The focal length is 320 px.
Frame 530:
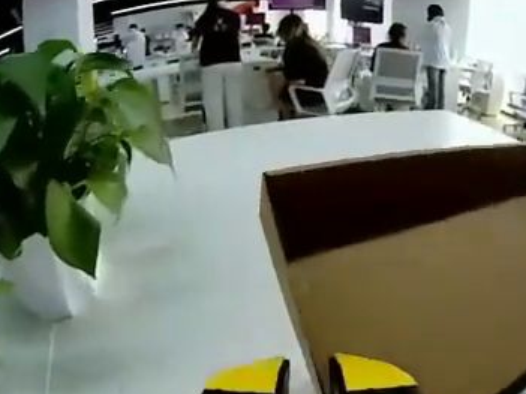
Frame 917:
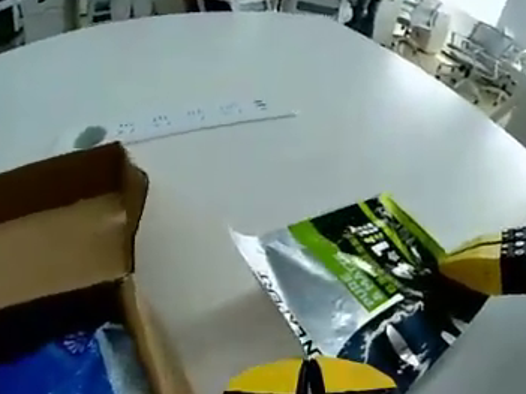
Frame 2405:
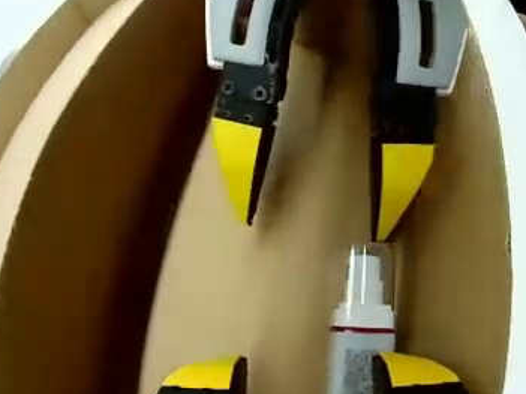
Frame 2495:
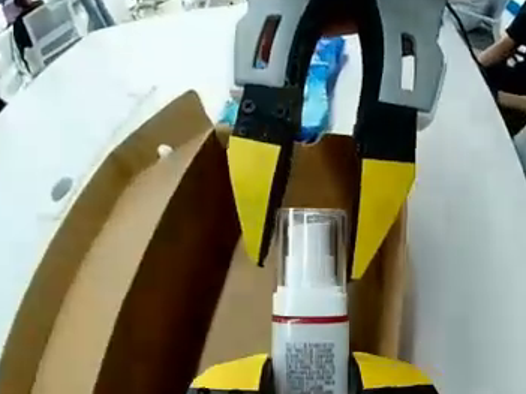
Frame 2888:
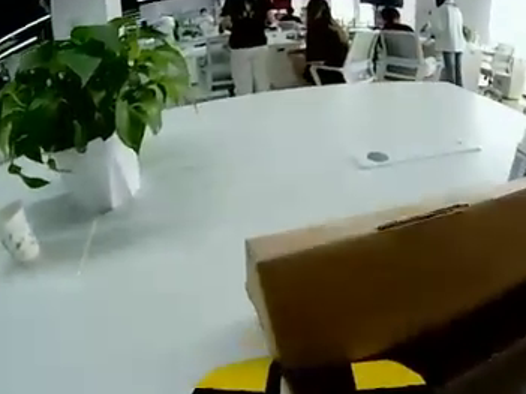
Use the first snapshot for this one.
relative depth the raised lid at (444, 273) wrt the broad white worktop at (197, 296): -178 millimetres
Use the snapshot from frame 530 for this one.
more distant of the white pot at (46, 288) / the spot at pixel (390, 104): the spot at pixel (390, 104)
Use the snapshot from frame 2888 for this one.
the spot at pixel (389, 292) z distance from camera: 96 millimetres
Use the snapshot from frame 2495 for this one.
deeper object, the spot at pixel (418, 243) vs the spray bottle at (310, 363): the spot at pixel (418, 243)
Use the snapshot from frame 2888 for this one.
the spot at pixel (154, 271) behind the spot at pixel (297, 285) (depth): 268 millimetres
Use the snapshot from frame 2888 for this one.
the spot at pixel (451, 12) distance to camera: 2704 millimetres
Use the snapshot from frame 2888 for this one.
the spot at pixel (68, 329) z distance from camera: 292 millimetres
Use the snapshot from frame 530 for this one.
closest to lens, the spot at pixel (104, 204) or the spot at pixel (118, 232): the spot at pixel (104, 204)
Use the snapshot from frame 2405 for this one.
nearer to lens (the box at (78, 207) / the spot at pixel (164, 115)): the box at (78, 207)
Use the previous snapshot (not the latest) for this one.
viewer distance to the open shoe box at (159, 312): 199 millimetres
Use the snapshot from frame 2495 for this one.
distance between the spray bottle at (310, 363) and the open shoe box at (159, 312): 134 millimetres
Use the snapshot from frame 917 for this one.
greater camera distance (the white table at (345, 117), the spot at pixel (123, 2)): the spot at pixel (123, 2)
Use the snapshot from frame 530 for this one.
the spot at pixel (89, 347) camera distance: 281 millimetres
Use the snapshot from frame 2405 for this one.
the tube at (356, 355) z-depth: 117 millimetres
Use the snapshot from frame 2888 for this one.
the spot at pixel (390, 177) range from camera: 476 millimetres
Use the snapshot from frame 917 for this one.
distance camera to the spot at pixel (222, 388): 159 millimetres
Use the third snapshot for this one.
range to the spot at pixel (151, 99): 151 millimetres
